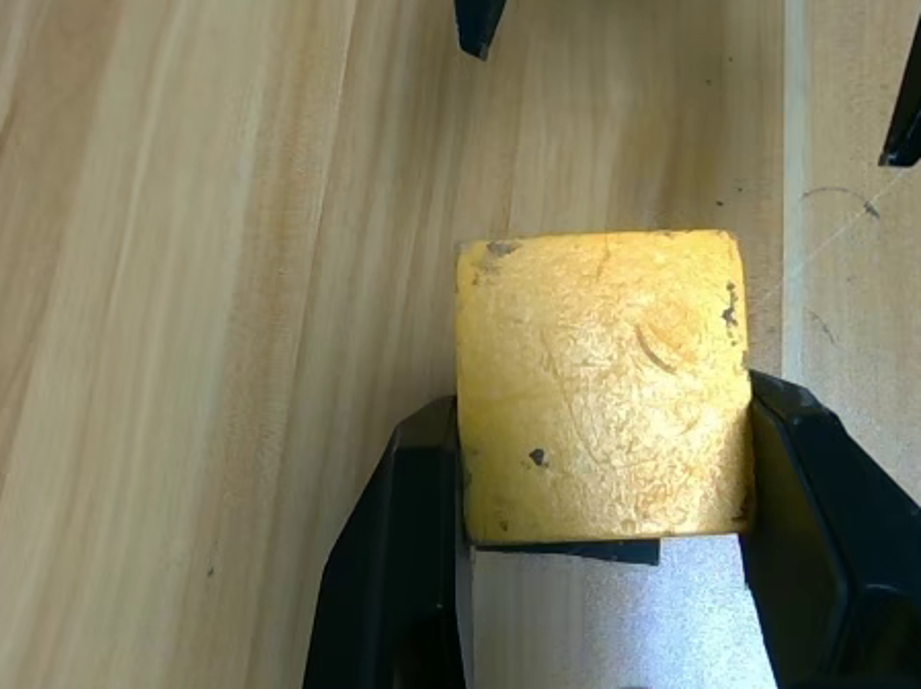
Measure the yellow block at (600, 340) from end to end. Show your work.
Physical size: about 4.1 cm
Opposite edges: (596, 234), (610, 537)
Size in pixels = sqrt((610 - 596)^2 + (537 - 234)^2) = 303 px
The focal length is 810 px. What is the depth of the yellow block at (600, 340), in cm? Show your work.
Depth = focal length * physical size / size in pixels = 810 * 4.1 / 303 = 11.0 cm
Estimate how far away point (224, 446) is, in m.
0.236
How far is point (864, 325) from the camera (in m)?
0.232
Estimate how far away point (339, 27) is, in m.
0.266
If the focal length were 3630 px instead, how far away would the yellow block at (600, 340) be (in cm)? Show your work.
Depth = focal length * physical size / size in pixels = 3630 * 4.1 / 303 = 49.1 cm
